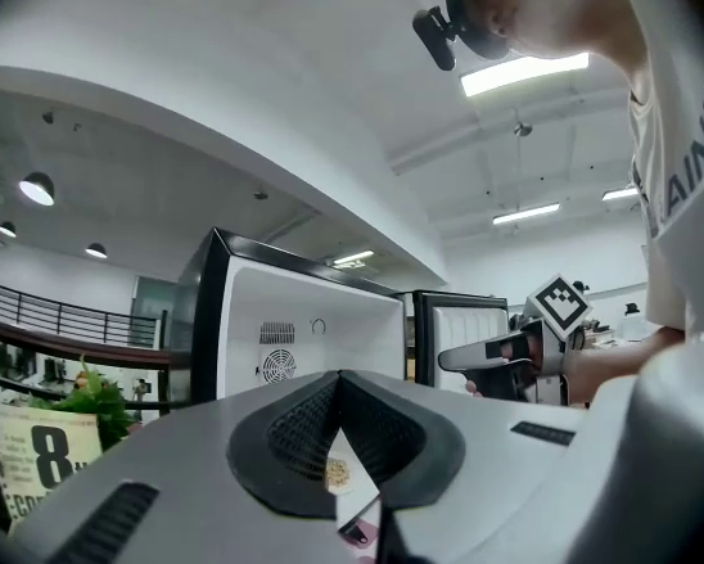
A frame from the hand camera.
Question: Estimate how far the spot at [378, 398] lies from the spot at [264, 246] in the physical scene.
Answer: Around 16.9 centimeters.

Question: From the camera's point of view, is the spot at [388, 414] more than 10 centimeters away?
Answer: Nope.

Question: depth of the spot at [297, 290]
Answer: Around 26.4 centimeters.

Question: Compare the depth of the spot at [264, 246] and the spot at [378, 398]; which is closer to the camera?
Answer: The spot at [378, 398].

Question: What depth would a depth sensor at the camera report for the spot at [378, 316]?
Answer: Around 45.5 centimeters.

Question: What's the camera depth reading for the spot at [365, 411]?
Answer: Around 8.3 centimeters.

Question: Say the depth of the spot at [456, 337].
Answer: Around 44.3 centimeters.

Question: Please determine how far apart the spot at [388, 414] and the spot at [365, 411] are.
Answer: Around 1.7 centimeters.

